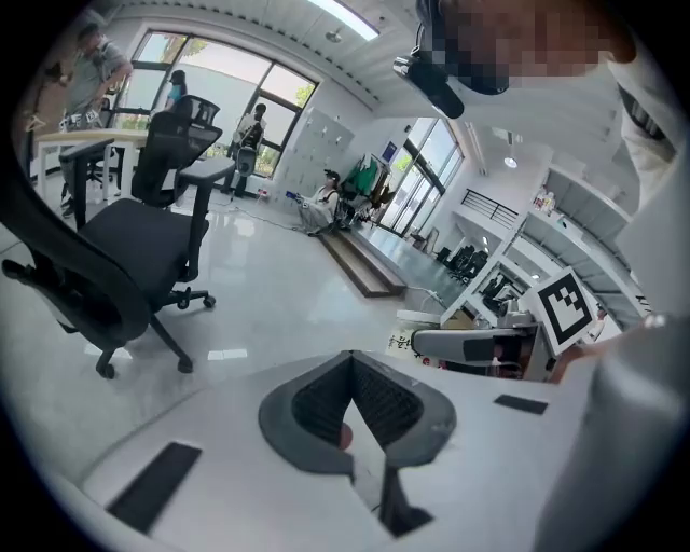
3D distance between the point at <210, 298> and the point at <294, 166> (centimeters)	260.8
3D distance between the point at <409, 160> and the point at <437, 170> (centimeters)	184.9
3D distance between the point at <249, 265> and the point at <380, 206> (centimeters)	376.8
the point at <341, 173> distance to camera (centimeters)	329.8
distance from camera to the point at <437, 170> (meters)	5.198
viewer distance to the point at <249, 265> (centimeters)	121.3
